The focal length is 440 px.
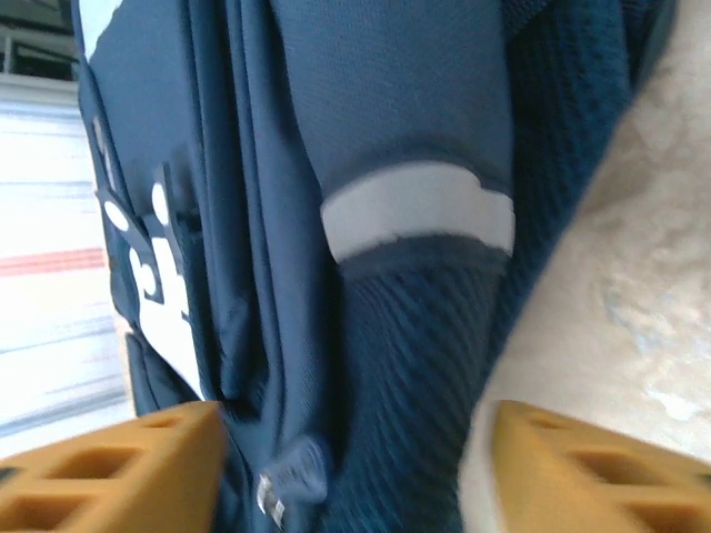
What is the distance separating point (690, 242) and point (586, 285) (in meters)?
0.029

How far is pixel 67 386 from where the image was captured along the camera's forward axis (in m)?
0.649

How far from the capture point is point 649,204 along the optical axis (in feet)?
0.379

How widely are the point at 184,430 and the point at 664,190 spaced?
126 mm

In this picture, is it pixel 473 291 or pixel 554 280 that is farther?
pixel 554 280

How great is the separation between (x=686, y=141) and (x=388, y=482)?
108 millimetres

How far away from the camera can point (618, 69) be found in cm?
9.3

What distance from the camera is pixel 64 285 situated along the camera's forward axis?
0.650 metres

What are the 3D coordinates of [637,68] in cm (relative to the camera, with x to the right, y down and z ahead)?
(6.6, -4.5, 10.1)

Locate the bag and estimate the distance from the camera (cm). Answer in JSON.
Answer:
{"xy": [411, 90], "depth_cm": 7.4}

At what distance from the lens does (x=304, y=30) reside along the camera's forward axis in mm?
80

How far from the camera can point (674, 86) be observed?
10.8cm

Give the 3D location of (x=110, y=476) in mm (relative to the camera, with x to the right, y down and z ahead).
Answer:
(-41, 36, 74)

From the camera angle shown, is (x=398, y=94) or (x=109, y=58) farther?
(x=109, y=58)

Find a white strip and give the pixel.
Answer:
[417, 212]

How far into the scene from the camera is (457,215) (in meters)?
0.075

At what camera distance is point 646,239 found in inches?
4.62

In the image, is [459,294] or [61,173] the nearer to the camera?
[459,294]
